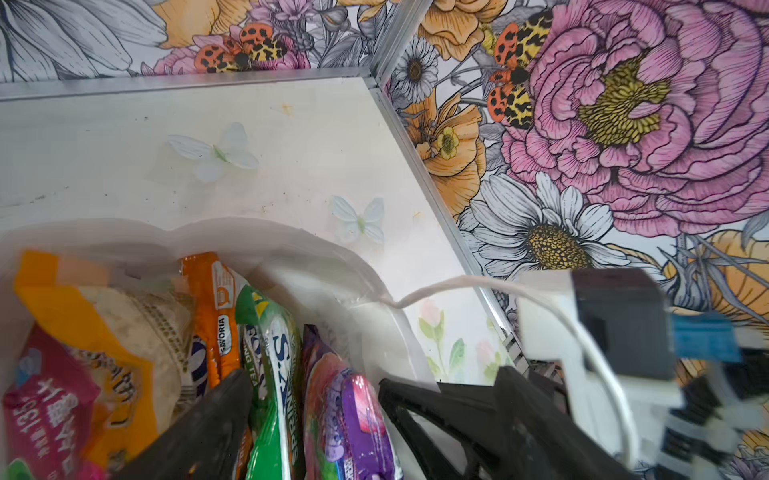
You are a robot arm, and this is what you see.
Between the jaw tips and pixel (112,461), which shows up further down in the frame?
pixel (112,461)
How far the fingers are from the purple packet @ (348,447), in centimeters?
7.0
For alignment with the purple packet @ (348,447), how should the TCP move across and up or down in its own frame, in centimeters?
1.2 to the left, 6.7 down
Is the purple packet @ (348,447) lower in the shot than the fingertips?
yes
